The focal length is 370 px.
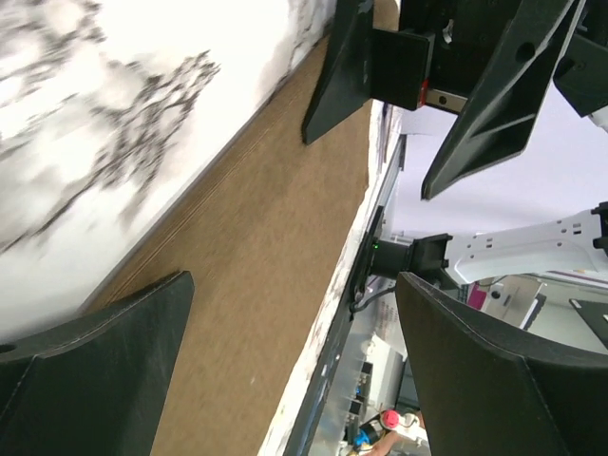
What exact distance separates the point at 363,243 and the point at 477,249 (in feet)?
0.57

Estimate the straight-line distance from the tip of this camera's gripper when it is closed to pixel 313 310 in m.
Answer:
0.23

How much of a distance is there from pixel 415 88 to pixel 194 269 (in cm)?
19.4

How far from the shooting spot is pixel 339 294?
0.49m

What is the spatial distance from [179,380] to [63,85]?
12.8 cm

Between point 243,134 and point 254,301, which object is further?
point 254,301

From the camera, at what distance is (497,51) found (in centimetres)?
18.1

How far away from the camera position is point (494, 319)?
0.310 feet

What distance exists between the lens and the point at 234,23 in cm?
15.0

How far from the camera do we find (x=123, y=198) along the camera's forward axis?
0.378 feet

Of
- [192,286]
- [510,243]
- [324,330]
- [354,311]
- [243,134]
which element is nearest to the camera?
[192,286]

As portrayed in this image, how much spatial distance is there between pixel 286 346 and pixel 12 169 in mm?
255

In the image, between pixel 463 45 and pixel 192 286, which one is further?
pixel 463 45

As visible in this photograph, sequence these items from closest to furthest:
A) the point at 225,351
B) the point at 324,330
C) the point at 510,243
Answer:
the point at 225,351 < the point at 324,330 < the point at 510,243

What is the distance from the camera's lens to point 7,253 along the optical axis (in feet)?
0.28

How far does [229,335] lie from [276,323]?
74 mm

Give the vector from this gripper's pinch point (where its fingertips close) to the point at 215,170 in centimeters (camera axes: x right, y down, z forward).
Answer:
(-3.3, -4.5, 1.0)

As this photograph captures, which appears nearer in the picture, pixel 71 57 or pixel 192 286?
pixel 71 57

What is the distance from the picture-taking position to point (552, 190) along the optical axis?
2.631 ft

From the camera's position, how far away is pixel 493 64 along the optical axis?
0.18m

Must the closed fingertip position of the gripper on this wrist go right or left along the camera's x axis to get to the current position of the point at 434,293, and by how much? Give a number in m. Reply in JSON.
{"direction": "right", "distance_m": 0.047}

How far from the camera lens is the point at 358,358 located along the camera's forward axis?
2.835 ft

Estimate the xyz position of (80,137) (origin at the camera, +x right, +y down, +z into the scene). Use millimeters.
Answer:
(-60, -25, 97)

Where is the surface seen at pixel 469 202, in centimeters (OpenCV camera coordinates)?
(39.0, -7.1, 88.6)

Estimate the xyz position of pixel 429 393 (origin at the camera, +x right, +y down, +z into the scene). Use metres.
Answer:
(0.037, 0.048, 0.109)

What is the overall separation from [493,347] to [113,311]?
0.309 ft

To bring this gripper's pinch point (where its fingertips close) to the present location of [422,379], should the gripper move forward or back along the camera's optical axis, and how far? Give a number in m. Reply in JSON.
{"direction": "back", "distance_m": 0.033}
